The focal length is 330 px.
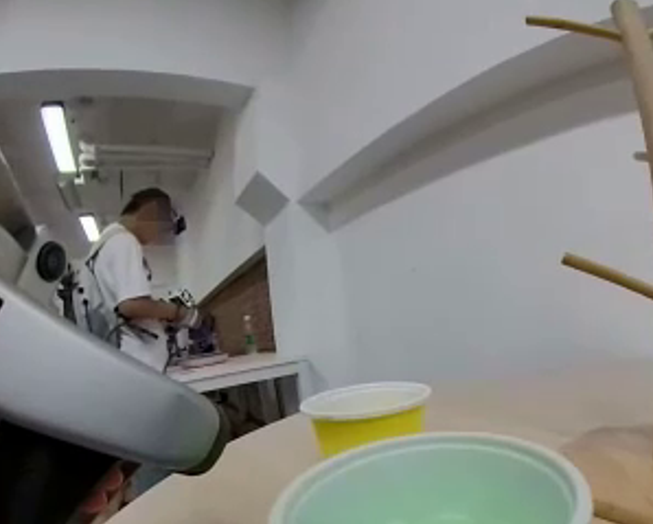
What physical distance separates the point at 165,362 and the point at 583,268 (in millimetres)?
1526

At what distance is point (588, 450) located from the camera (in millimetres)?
156

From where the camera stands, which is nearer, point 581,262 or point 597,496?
point 597,496

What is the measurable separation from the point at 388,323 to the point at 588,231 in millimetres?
821

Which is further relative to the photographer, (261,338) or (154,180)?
(154,180)

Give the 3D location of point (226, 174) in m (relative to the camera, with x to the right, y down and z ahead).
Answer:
(-0.891, -0.792, 3.203)

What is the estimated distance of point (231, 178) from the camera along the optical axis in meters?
3.089

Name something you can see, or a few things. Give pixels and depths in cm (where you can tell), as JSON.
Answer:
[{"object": "bench", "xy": [237, 371], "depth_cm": 127.0}, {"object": "ceiling tube light", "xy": [62, 139]}]

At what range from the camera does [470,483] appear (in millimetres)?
72

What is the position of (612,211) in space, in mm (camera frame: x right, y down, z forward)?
(620, -168, 601)

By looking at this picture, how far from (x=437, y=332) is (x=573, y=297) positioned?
1.610ft

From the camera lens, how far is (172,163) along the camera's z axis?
380.9cm

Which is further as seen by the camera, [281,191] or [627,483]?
[281,191]

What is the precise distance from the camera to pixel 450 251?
103.6cm

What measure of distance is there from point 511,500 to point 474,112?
1111 millimetres

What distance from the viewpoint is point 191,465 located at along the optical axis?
0.089m

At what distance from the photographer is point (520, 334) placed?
2.570ft

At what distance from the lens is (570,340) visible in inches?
25.60
